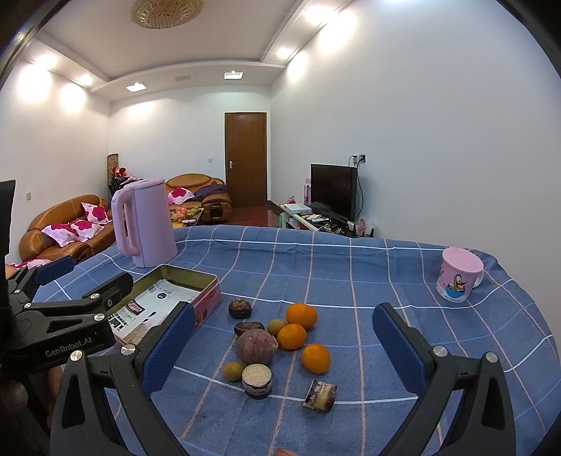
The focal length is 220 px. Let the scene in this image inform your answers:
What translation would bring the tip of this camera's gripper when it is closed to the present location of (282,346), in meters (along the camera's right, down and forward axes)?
(-0.001, 0.104, 0.134)

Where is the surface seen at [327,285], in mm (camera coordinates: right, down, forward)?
(90, 88, 420)

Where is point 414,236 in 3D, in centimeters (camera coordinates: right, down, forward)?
(86.1, -3.3, 121.4)

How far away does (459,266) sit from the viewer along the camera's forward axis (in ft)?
1.014

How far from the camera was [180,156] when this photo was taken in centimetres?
374.4

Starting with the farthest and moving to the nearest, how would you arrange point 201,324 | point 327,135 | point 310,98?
point 310,98
point 327,135
point 201,324

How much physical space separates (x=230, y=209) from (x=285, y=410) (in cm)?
336.4

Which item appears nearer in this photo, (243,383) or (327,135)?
(243,383)

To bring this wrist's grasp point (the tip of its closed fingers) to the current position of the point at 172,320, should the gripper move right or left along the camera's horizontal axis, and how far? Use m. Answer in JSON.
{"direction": "left", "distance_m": 0.051}

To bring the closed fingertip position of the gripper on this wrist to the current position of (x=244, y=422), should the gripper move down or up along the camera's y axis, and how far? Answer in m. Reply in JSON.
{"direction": "down", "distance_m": 0.152}

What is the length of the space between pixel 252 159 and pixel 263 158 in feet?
0.773

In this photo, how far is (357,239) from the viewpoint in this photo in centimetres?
49.3

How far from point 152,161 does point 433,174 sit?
452.8cm

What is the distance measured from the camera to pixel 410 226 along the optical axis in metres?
1.245

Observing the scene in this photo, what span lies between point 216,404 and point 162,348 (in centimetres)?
17.9

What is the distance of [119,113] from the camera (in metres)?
2.945

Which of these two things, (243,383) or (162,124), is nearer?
(243,383)

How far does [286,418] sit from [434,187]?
1.318m

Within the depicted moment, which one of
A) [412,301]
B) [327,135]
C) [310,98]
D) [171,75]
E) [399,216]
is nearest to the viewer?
[412,301]

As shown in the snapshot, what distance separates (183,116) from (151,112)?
730 millimetres

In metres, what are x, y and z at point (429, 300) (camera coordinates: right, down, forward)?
(0.291, 0.117, 0.343)

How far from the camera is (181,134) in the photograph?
3.608 meters

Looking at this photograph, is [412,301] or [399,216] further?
[399,216]

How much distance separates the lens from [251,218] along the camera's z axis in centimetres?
375.5

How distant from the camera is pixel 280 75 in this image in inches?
124.10

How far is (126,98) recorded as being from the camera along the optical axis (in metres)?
2.886

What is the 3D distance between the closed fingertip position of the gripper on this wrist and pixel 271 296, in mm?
265
